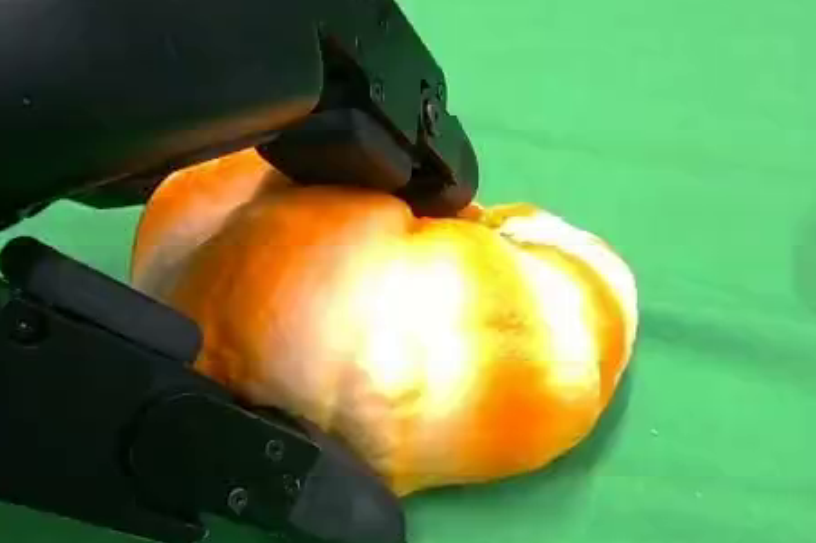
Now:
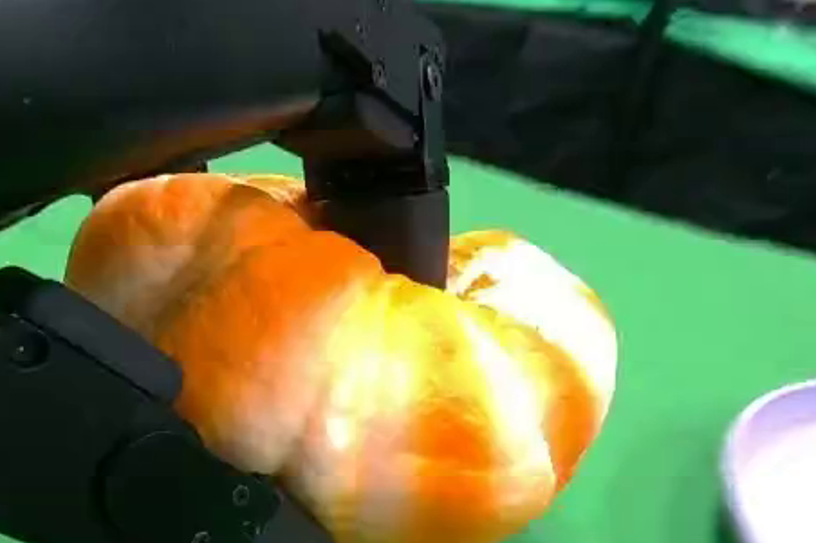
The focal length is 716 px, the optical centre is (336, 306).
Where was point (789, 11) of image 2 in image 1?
out of view
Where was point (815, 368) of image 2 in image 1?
out of view
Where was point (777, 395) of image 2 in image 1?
out of view
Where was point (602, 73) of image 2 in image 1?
out of view
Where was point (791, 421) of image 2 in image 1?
out of view
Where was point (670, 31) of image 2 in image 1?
out of view
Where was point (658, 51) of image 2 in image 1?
out of view
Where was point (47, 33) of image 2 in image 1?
on the gripper
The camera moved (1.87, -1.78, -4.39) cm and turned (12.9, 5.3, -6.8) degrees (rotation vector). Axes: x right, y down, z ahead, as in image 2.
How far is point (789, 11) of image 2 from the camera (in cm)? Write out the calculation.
Same point in image 1: out of view, so can't triangulate
Depth ≈ 103.9 cm
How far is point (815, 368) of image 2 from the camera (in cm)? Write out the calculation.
Same point in image 1: out of view, so can't triangulate
Depth ≈ 33.2 cm
